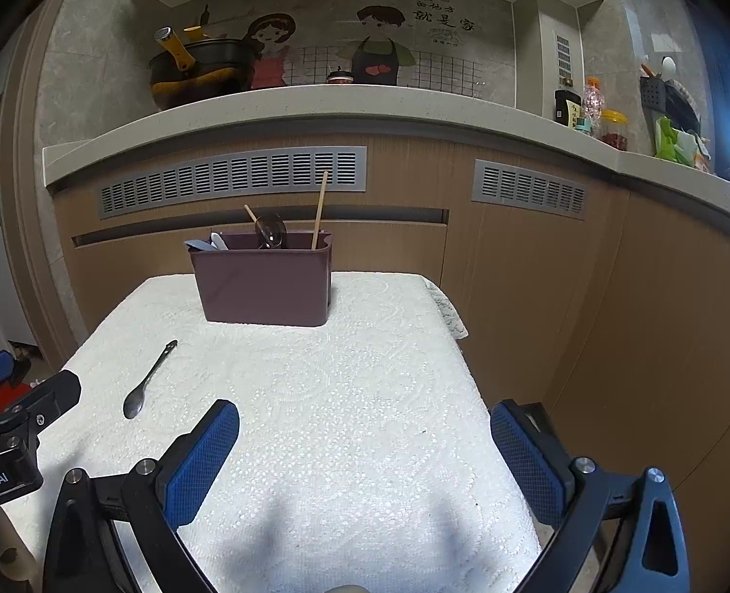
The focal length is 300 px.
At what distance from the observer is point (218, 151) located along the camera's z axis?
0.439 metres

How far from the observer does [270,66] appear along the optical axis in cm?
78.8

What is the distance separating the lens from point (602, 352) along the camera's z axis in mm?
538

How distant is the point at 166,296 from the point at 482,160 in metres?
0.607

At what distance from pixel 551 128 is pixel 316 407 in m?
0.588

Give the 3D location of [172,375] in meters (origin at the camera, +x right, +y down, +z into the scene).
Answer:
(-0.216, 0.086, 0.278)

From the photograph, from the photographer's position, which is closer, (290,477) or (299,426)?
(290,477)

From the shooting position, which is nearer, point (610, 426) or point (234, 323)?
point (234, 323)

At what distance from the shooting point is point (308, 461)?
0.683 feet

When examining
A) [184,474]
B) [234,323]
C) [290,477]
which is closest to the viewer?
[184,474]

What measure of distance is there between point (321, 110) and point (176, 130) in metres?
0.261

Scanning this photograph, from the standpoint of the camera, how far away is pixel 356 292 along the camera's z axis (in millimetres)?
473

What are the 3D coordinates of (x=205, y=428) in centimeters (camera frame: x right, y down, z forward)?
(-5.3, 4.3, 8.2)

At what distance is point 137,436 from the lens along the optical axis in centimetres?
19.7

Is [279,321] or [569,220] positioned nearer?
[279,321]

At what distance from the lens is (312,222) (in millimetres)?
515

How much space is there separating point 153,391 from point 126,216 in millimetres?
441

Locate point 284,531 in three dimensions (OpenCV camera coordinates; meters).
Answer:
(-0.055, 0.158, 0.151)

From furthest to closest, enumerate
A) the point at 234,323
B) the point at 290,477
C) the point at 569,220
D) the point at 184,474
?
the point at 569,220, the point at 234,323, the point at 290,477, the point at 184,474

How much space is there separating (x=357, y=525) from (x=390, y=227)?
45.9 cm

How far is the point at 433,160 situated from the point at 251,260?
34.2 centimetres

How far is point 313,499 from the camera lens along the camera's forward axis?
17.7cm

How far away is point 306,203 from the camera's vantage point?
49.5 cm
